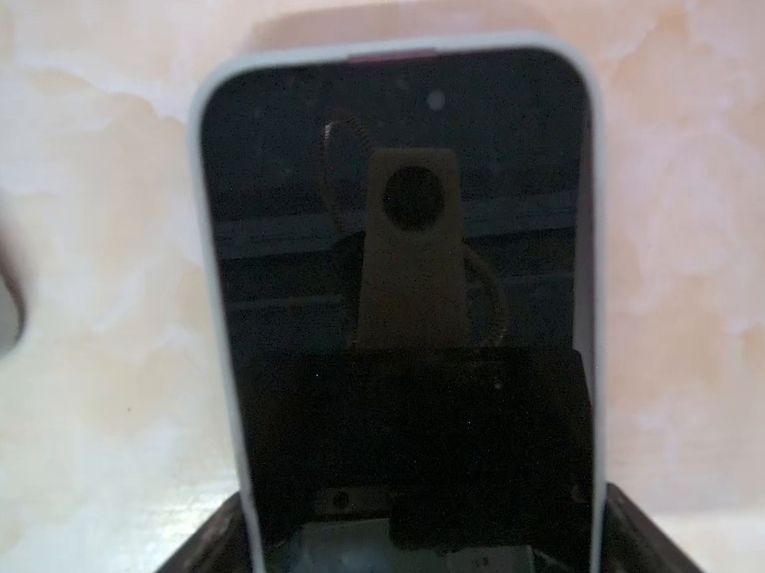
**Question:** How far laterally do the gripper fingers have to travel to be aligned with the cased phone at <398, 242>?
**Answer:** 0.3 centimetres left

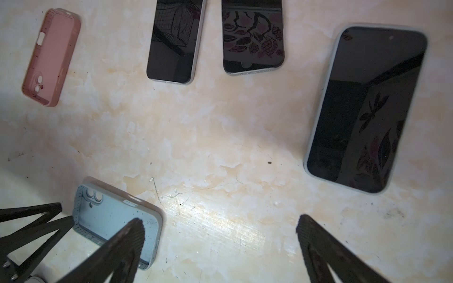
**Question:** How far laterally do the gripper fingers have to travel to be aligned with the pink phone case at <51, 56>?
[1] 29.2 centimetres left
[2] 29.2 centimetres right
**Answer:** 1

